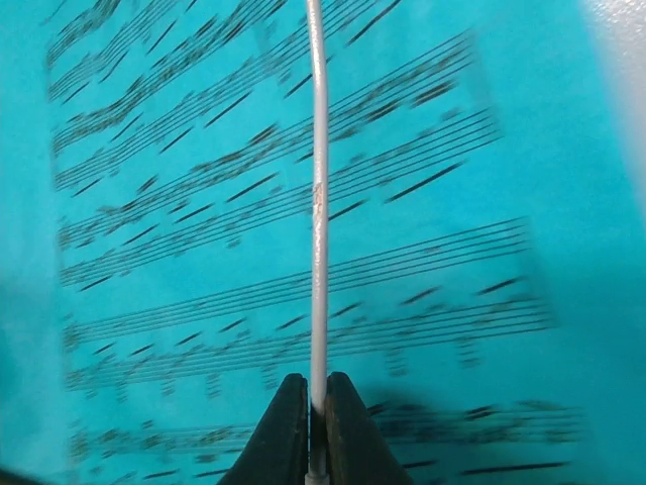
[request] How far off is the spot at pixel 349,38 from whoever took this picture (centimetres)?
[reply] about 11.8 cm
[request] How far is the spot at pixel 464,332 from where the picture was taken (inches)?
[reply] about 4.1 in
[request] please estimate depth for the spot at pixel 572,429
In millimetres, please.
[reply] about 92 mm
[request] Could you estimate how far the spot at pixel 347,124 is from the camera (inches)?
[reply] about 4.7 in
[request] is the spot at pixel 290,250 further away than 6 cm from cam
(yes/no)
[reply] yes
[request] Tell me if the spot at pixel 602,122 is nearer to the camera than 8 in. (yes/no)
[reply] yes
